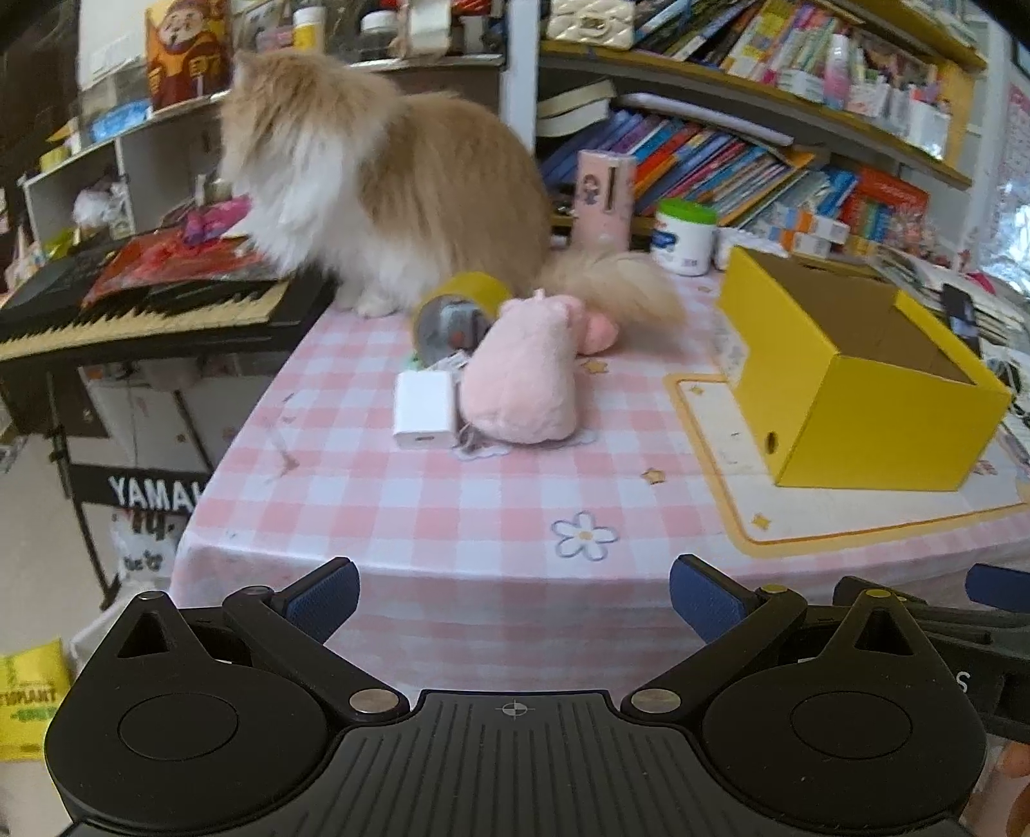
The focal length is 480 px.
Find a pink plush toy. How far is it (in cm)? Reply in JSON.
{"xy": [525, 380], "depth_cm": 31.0}
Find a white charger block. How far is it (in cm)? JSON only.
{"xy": [423, 409], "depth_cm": 33.4}
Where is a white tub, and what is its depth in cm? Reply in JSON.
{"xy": [683, 237], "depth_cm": 61.8}
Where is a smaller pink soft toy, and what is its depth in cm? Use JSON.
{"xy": [596, 329], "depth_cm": 42.9}
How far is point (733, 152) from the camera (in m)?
0.674
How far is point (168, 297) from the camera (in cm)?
47.9
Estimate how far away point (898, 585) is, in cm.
28.7
